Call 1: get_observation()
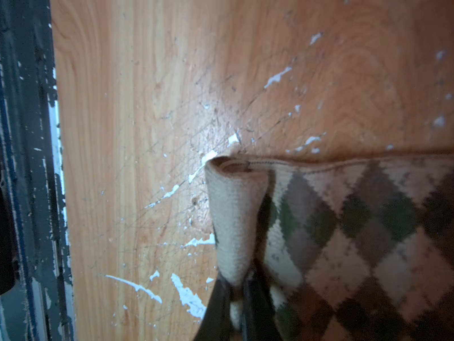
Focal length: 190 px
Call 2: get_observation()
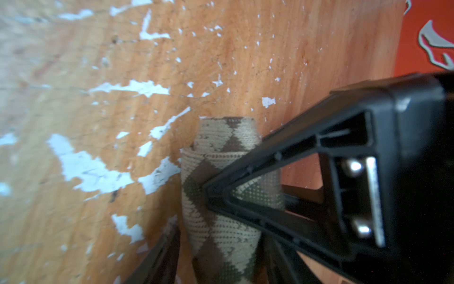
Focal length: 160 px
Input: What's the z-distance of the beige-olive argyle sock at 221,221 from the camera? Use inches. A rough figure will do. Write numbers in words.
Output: three inches
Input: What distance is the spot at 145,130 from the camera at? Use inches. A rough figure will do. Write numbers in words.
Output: four inches
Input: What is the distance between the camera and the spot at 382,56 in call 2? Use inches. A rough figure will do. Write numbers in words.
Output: fifteen inches
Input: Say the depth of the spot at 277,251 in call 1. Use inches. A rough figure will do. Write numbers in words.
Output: three inches
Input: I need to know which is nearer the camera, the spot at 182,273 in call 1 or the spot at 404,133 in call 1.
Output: the spot at 404,133 in call 1
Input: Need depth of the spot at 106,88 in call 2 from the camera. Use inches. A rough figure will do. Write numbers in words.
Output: three inches
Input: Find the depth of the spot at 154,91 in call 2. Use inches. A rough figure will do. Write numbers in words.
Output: four inches
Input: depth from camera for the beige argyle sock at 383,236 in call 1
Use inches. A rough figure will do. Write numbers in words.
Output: three inches
